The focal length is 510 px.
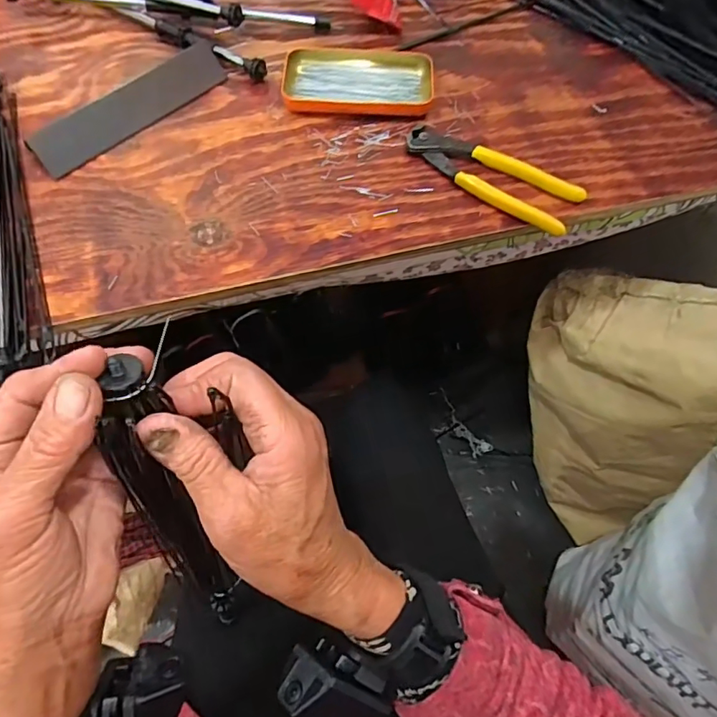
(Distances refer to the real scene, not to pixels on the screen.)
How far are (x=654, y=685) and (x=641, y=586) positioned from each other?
240 millimetres

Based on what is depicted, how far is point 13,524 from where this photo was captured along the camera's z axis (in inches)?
7.65

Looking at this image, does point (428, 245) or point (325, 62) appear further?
point (325, 62)

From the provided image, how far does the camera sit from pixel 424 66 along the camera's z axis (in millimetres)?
524

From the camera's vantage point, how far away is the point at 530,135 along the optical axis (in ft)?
1.671

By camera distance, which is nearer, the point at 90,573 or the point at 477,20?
the point at 90,573

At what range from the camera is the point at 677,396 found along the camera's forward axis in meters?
0.640

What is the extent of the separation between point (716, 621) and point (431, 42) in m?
0.670

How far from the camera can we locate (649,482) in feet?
2.683

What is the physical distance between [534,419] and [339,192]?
62.8cm

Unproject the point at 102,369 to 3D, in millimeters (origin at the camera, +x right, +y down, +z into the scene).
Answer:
(-107, 5, 214)

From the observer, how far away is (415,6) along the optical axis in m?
0.589

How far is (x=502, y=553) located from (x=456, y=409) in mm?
323

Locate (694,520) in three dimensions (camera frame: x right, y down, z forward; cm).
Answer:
(36.5, 17.5, 55.7)

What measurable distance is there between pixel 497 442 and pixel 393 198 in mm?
824

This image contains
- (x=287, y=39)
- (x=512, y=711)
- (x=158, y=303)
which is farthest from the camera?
(x=287, y=39)

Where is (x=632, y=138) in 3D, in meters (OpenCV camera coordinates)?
(0.275, -0.221, 0.515)

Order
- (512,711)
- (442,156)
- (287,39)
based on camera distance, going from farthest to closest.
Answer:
(287,39)
(442,156)
(512,711)

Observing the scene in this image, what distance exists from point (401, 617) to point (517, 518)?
0.927 meters

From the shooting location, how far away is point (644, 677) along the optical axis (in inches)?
27.84

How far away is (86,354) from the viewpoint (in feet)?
0.692

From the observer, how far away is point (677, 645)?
561 millimetres

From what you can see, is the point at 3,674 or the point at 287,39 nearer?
the point at 3,674
